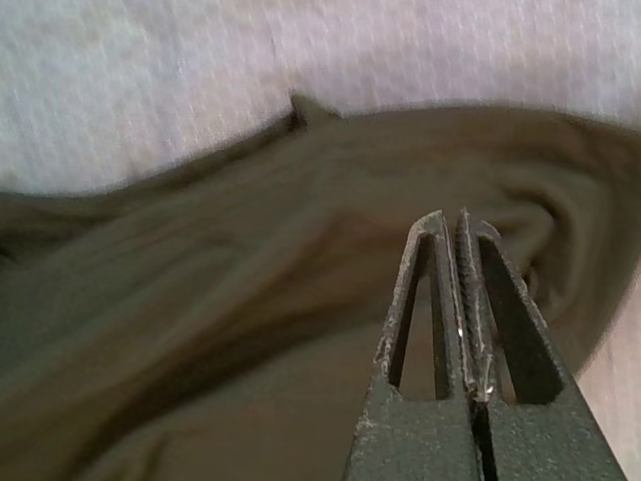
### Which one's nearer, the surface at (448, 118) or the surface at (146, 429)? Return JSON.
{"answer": "surface at (448, 118)"}

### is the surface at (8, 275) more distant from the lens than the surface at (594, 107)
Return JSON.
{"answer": true}

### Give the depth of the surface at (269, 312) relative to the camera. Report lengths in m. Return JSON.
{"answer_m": 0.255}

